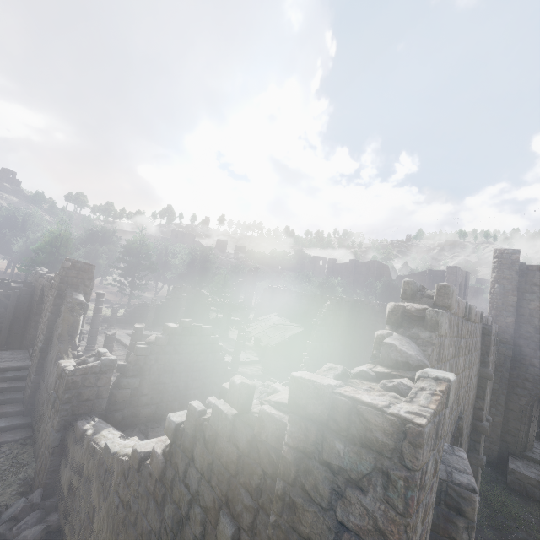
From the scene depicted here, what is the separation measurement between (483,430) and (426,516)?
8948 mm

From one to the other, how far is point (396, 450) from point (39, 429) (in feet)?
48.0

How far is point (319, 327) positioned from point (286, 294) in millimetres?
9432

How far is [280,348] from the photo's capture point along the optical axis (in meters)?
28.2

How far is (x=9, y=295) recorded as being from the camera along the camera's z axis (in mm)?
17531

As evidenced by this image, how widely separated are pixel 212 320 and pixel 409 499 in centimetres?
3618

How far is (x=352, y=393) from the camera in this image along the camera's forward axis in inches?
104

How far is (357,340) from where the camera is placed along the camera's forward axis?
2291 cm

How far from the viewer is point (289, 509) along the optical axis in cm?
279

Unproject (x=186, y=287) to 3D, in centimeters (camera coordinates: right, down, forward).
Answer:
(-1035, 215, 3362)

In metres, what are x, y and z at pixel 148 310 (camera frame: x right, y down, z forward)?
(-13.61, 4.50, 30.34)

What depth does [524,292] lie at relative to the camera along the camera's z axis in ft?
54.9

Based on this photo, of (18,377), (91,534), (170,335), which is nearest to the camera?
(91,534)

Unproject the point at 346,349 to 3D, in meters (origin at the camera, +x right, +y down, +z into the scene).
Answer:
(6.53, 6.82, 23.09)

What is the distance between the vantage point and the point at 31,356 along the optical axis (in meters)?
15.3

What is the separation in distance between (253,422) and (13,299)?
20.6 meters

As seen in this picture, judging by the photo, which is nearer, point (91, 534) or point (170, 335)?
point (91, 534)

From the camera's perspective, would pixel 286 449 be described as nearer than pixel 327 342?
Yes

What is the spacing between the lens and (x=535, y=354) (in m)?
15.9

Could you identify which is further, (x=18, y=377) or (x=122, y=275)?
(x=122, y=275)

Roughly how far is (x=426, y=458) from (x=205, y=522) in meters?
3.60

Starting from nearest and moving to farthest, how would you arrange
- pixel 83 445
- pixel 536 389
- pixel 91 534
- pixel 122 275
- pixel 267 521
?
pixel 267 521, pixel 91 534, pixel 83 445, pixel 536 389, pixel 122 275

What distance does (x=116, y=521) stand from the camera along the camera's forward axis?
19.0 ft
